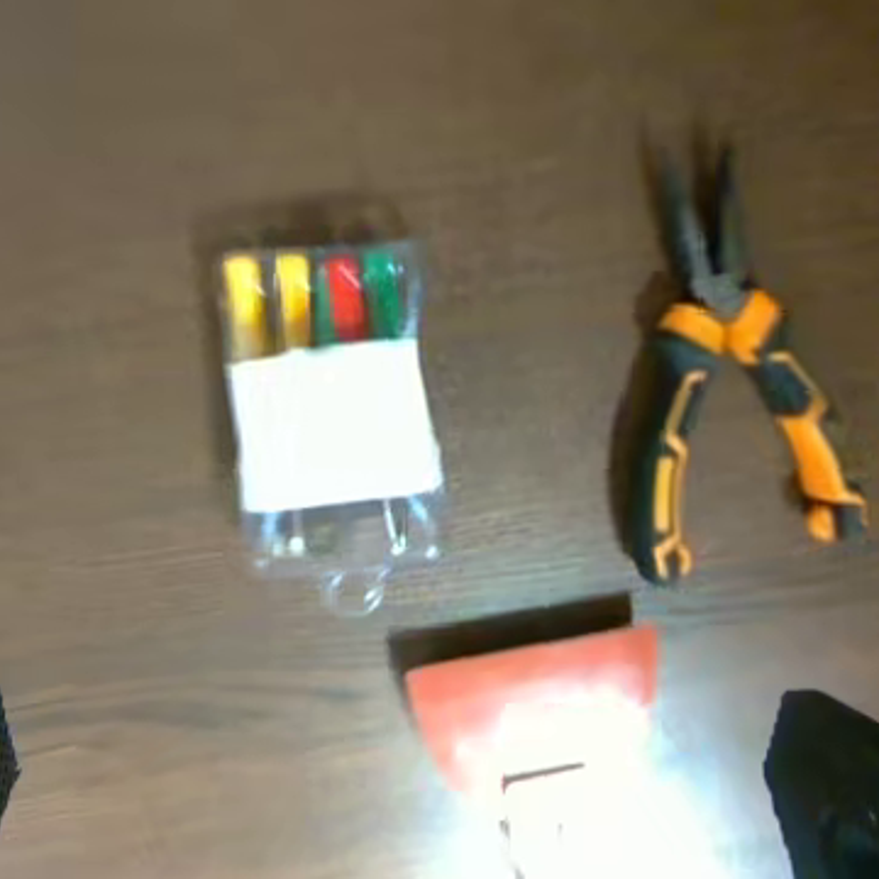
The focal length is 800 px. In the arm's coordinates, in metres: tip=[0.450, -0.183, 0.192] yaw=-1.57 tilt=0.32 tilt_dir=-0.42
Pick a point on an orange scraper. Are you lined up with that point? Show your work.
Orange scraper: pixel (531, 709)
Going straight down, the gripper lands at: (315, 476)
Gap right in the picture ≈ 0.082 m
Gap up in the picture ≈ -0.096 m
Picture right, in the arm's axes = (cos(yaw), sin(yaw)) = (cos(-1.57), sin(-1.57)) = (0.001, -1.000)
Picture up, in the arm's axes = (-sin(yaw), cos(yaw)) = (1.000, 0.001)
Move = gap right × picture right + gap up × picture up = 0.082 × (0.001, -1.000) + (-0.096) × (1.000, 0.001) = (-0.096, -0.082) m
Target = tip + move = (0.450, -0.183) + (-0.096, -0.082) = (0.354, -0.265) m
Length of the move = √((-0.096)² + (-0.082)²) = 0.126 m
Lined up (within 0.02 m)? 0.126 ≥ 0.02, so no
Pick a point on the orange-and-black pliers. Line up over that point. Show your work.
Orange-and-black pliers: pixel (721, 321)
Going straight down, the gripper lands at: (315, 476)
Gap right in the picture ≈ 0.147 m
Gap up in the picture ≈ 0.051 m
Picture right, in the arm's axes = (cos(yaw), sin(yaw)) = (cos(-1.57), sin(-1.57)) = (0.001, -1.000)
Picture up, in the arm's axes = (-sin(yaw), cos(yaw)) = (1.000, 0.001)
Move = gap right × picture right + gap up × picture up = 0.147 × (0.001, -1.000) + 0.051 × (1.000, 0.001) = (0.051, -0.147) m
Target = tip + move = (0.450, -0.183) + (0.051, -0.147) = (0.501, -0.330) m
Length of the move = √(0.051² + (-0.147)²) = 0.156 m
Lined up before moving (within 0.02 m)? 0.156 ≥ 0.02, so no
